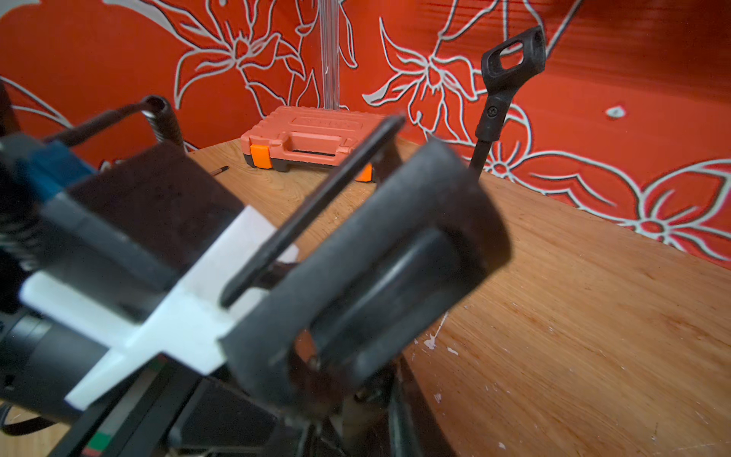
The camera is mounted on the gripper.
How far apart are point (612, 428) and point (348, 46) in real space, point to point? No need to be exact.

~786mm

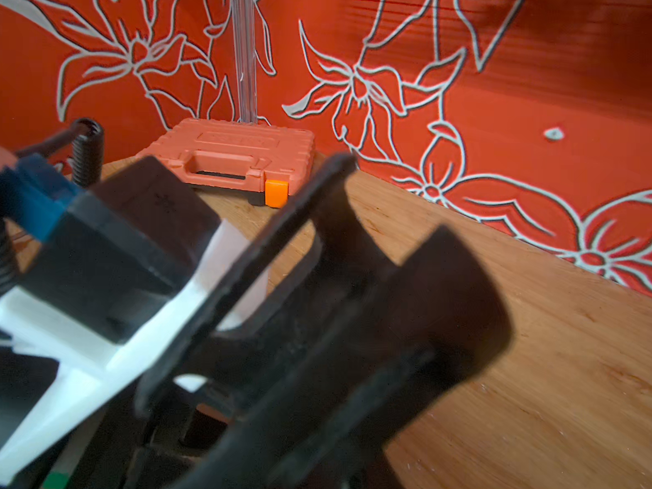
How far apart are point (280, 435) and point (214, 183) in real space, point to point? No need to be exact.

~409mm

